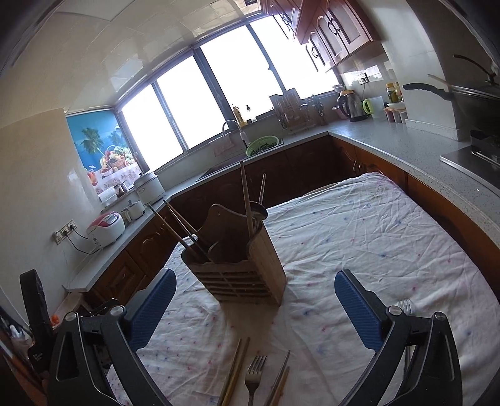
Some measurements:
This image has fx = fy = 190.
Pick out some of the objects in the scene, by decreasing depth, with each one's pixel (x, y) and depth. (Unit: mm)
green plastic basket: [252, 150], 1676 mm
white rice cooker: [149, 189], 1657 mm
electric kettle: [350, 105], 1147 mm
white rice cooker: [105, 230], 1056 mm
wooden utensil holder: [240, 269], 281 mm
metal ladle: [259, 213], 271 mm
silver fork: [253, 377], 202 mm

